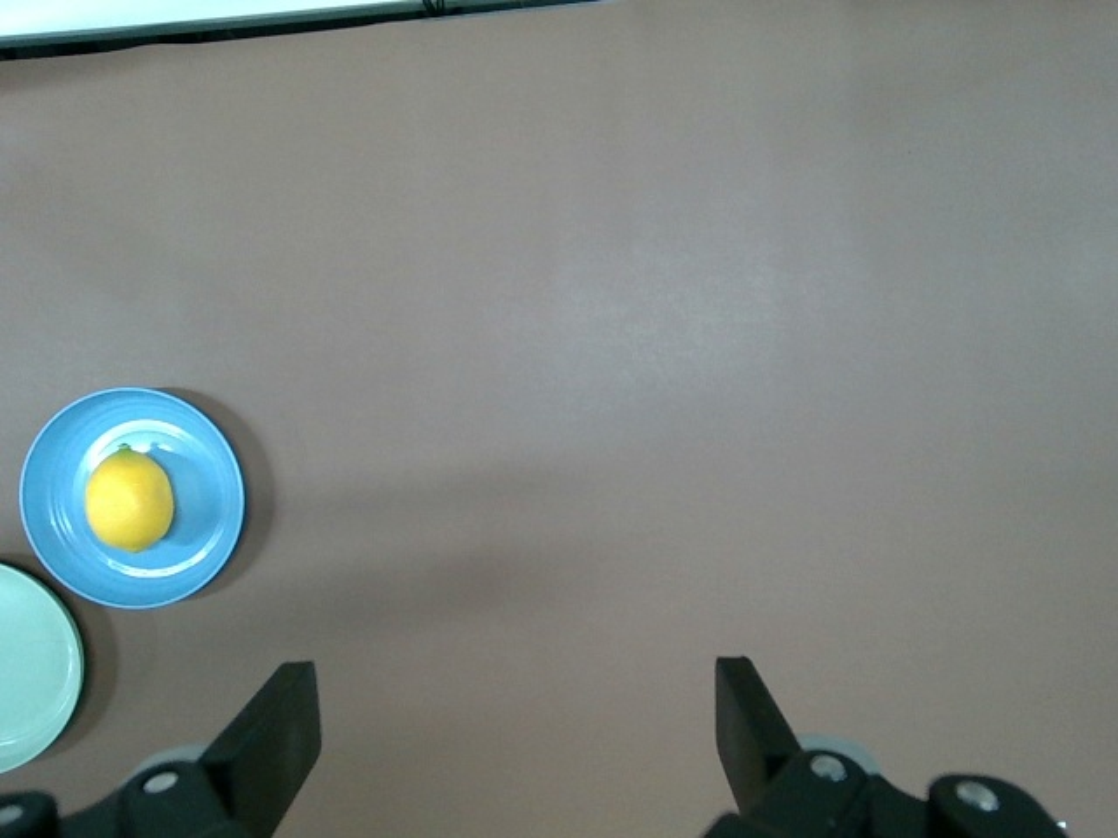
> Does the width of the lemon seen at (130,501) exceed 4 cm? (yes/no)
Yes.
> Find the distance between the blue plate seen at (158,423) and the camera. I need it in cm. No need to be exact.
Approximately 60 cm.
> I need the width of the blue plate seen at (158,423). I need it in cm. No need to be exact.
Approximately 19 cm.
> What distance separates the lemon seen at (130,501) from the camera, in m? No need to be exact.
Approximately 0.56 m.
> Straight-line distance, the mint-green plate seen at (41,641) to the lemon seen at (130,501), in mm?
Approximately 181 mm.
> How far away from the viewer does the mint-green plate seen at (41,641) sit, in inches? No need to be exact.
Approximately 24 in.
